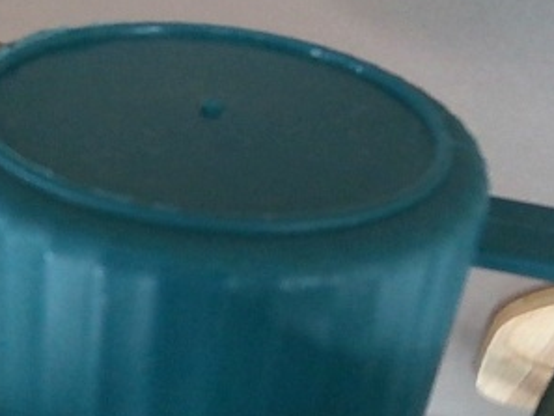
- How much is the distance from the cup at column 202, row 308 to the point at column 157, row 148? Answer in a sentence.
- The straight-line distance between the cup at column 202, row 308 and the point at column 157, row 148 is 2.2 centimetres.
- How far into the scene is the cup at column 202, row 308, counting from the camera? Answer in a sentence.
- From the lens, the cup at column 202, row 308 is about 7.4 centimetres away.
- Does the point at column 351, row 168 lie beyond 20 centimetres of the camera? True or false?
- False
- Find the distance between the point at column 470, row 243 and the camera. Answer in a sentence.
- The depth of the point at column 470, row 243 is 9.0 centimetres.
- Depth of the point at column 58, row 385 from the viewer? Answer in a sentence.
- The camera sees the point at column 58, row 385 at a depth of 8.1 centimetres.
